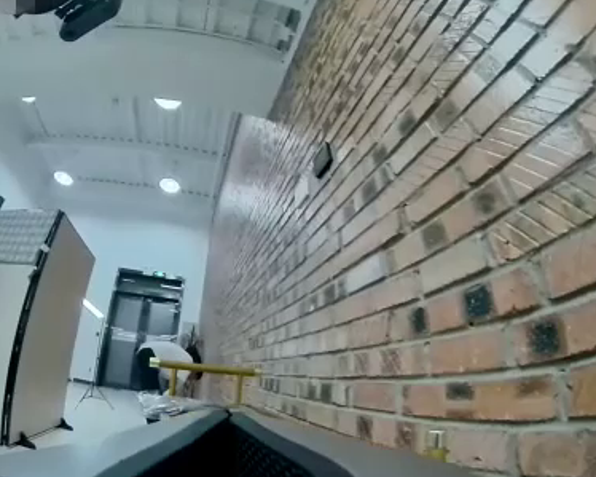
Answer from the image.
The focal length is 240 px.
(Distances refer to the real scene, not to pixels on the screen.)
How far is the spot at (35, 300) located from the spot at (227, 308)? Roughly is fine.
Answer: 150 cm
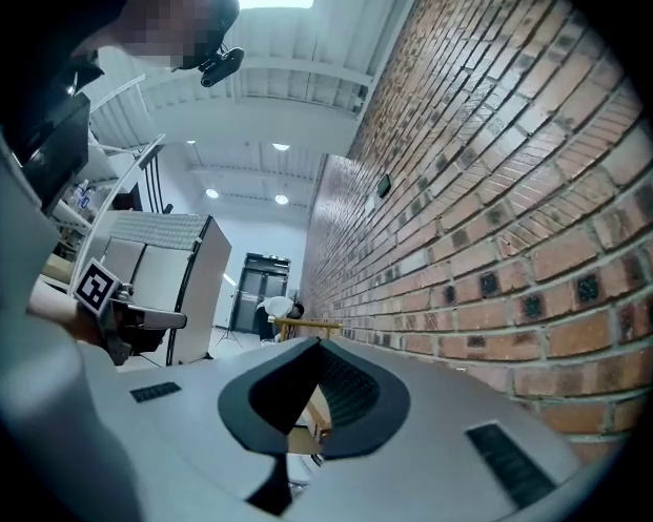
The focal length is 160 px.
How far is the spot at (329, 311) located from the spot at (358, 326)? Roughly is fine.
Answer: 58 cm
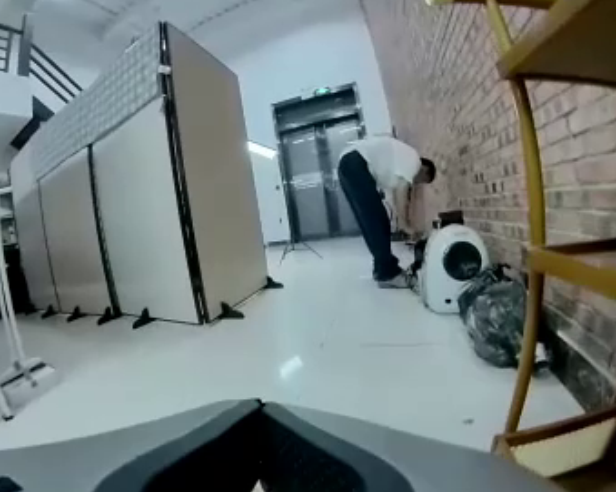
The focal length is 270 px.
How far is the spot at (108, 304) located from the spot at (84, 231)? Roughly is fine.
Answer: 56 cm
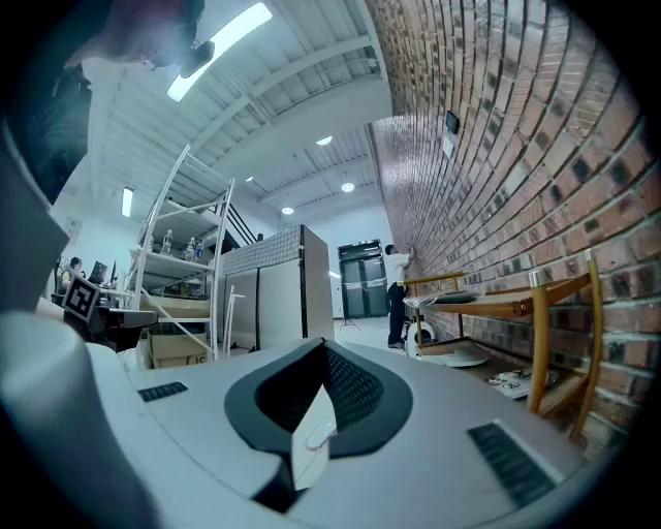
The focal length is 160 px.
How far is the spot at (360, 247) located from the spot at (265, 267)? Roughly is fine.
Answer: 430 cm
